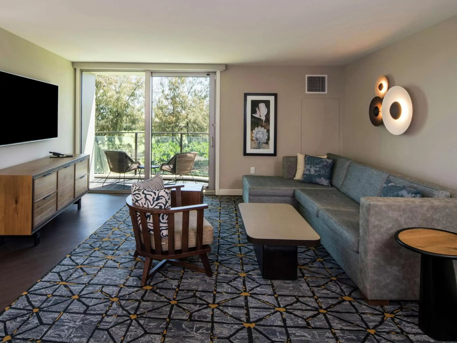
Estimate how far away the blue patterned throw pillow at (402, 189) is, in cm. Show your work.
Opposite edges: (380, 191), (421, 192)
Real size ≈ 37.1 cm
Apparent size = sqrt((421 - 380)^2 + (192 - 191)^2) = 41 px
Focal length ≈ 350 px
Depth = focal length * real size / apparent size = 350 * 37.1 / 41 = 316.7 cm
